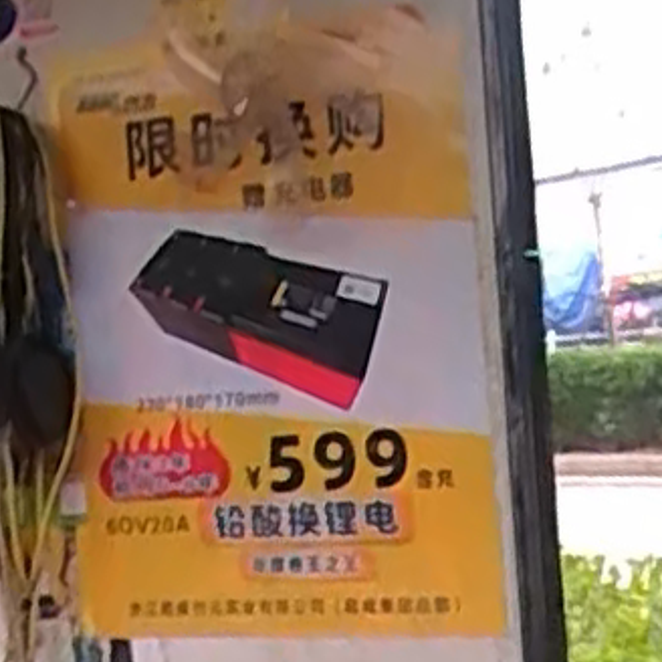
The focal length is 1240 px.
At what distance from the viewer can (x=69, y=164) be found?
172.6 cm

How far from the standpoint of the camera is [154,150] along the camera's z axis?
168.9 centimetres

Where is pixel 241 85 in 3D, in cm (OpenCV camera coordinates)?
(-11.6, -31.6, 159.6)

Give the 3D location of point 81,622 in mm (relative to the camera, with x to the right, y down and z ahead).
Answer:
(-343, 401, 1735)

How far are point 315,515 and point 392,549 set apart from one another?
0.11m

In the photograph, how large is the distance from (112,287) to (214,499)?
323 mm

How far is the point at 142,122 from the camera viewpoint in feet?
5.54

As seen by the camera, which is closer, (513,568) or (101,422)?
(513,568)

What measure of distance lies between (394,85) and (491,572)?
0.62m

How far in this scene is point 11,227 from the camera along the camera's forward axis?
1657 mm

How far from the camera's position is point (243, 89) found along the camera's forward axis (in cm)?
158.8

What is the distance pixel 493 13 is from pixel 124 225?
0.58 m

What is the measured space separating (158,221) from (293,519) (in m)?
0.44

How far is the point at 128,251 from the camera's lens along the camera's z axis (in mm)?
1723

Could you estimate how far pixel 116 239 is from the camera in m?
1.72

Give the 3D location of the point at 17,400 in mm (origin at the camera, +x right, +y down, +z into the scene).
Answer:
(-407, 90, 1633)

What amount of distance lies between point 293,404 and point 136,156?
0.40 meters

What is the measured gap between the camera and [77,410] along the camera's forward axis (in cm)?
172.7

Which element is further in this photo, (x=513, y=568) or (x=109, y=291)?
(x=109, y=291)

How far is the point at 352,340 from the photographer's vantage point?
1627 millimetres
